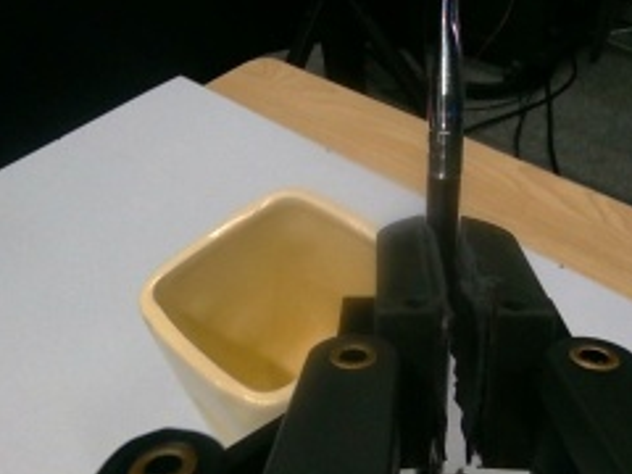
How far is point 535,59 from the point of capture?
1.49 meters

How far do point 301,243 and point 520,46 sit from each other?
1450 mm

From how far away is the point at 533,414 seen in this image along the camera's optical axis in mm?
75

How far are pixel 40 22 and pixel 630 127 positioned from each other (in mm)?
1307

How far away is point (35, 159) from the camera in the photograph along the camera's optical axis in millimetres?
494

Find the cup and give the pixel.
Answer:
(259, 288)

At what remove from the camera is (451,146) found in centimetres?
10.1

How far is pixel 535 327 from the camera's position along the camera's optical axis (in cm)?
7.2

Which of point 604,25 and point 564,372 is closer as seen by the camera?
point 564,372

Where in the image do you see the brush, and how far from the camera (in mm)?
[443, 111], 100 mm

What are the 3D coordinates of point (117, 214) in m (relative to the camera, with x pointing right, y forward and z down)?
(-0.140, 0.428, -0.016)

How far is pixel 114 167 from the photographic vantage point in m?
0.47

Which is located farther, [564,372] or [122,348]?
[122,348]

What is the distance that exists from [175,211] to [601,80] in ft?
4.96

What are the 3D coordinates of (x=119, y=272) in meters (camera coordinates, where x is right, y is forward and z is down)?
(-0.125, 0.386, 0.023)

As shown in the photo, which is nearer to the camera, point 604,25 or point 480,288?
point 480,288

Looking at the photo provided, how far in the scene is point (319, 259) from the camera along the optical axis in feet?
0.85

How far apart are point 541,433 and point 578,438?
0.61 inches

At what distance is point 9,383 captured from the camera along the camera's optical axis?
33.6 cm
